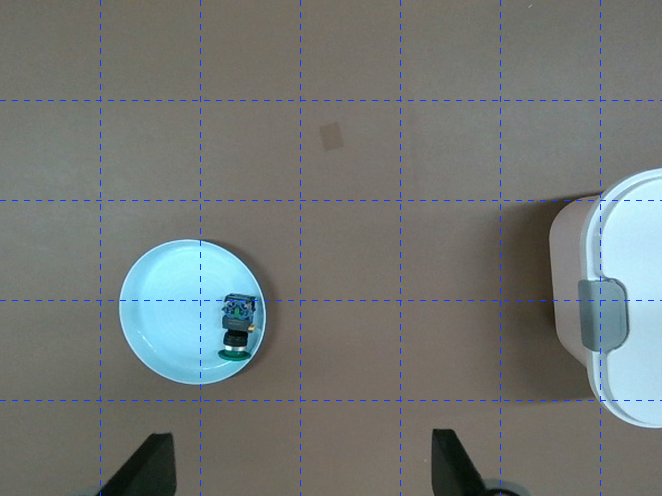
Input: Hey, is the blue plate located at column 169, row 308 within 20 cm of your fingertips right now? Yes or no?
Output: no
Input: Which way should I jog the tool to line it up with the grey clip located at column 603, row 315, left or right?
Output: right
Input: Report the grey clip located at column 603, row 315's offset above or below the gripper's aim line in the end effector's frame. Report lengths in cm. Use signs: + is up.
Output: +0.7
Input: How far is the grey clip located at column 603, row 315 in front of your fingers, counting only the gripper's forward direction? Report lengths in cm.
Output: 21.7
